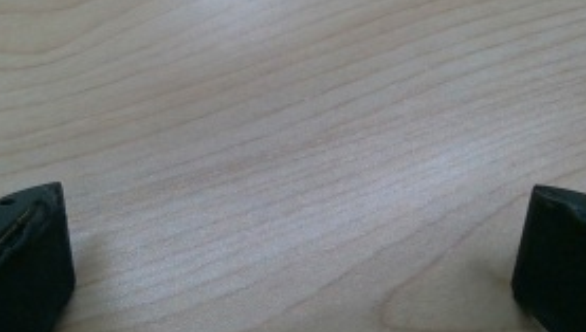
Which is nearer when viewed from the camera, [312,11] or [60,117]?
[60,117]

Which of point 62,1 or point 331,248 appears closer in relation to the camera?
point 331,248

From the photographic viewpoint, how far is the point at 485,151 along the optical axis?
11.4cm

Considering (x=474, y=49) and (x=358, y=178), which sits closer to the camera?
(x=358, y=178)

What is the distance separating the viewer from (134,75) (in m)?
0.116

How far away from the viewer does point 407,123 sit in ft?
0.381

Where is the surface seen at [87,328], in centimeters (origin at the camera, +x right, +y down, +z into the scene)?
(-4.1, 3.3, 8.6)

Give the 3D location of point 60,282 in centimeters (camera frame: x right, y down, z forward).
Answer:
(-4.1, 2.0, 7.6)

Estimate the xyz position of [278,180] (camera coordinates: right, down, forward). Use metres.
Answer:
(-0.004, 0.003, 0.106)

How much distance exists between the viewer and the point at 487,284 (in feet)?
0.323

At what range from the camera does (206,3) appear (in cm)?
13.0

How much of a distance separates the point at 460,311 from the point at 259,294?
0.134ft

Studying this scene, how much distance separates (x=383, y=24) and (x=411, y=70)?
0.055ft

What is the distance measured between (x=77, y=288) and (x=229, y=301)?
32mm

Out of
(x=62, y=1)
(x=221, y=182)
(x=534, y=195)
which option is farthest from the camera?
(x=62, y=1)

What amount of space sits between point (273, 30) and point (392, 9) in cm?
3.4

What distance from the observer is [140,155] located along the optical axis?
10.6cm

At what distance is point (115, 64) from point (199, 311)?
0.224 ft

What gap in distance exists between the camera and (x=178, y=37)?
0.405 ft

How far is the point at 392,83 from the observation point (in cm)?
12.2

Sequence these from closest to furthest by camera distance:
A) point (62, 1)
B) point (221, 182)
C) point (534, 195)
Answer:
point (534, 195) → point (221, 182) → point (62, 1)

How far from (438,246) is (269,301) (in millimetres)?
38

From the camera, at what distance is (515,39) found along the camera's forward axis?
13.2 cm
